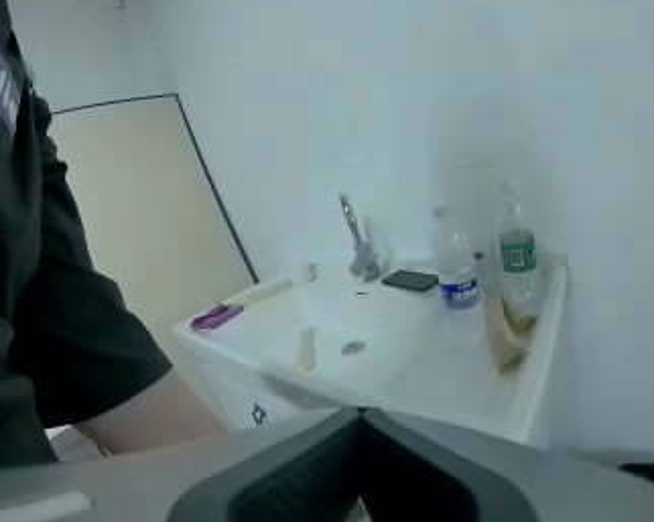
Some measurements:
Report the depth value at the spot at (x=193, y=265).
The range from the camera to the spot at (x=193, y=265) is 52.8in.
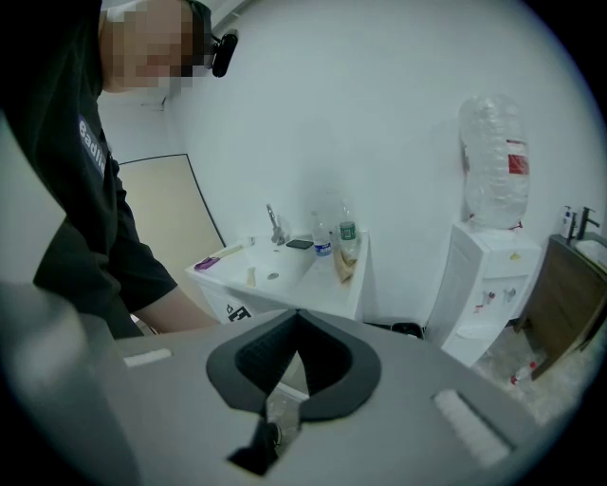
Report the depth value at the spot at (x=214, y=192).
The range from the camera to the spot at (x=214, y=192) is 43.2in.
